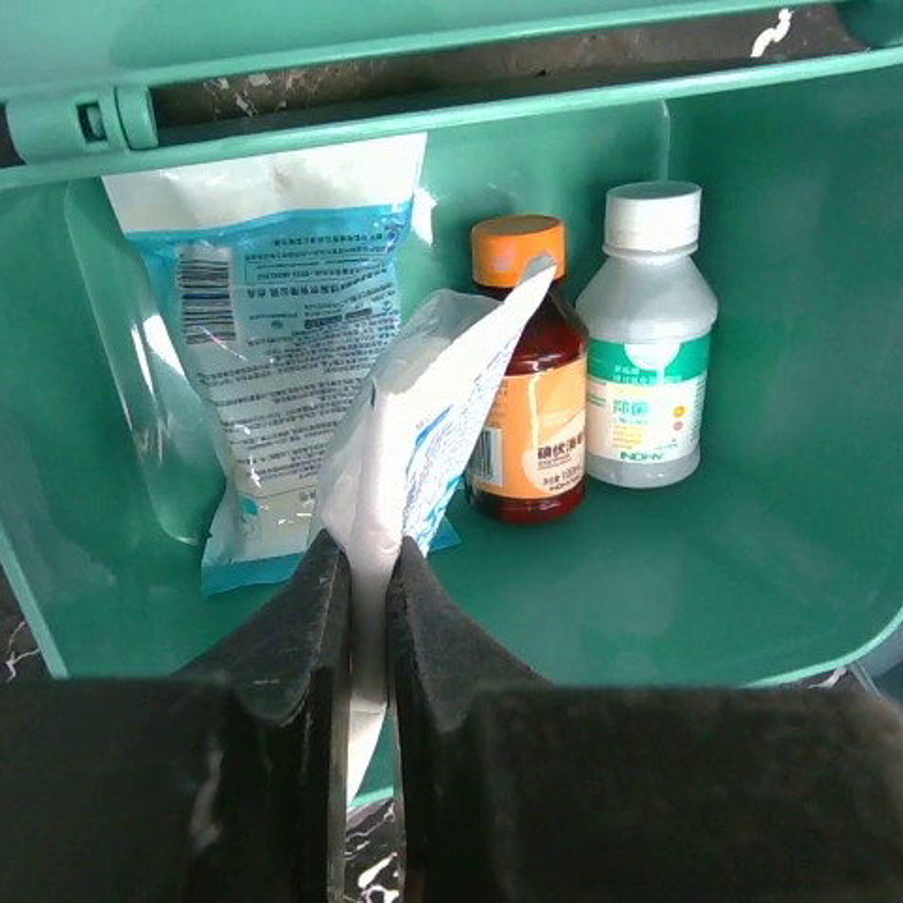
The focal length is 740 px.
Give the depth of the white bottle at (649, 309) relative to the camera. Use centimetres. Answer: 23.4 cm
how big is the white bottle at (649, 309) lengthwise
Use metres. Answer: 0.102 m
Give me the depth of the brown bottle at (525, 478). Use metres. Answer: 0.248 m
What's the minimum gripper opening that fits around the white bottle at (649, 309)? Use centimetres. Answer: 3.7 cm
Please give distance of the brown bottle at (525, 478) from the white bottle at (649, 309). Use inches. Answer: 2.6 in
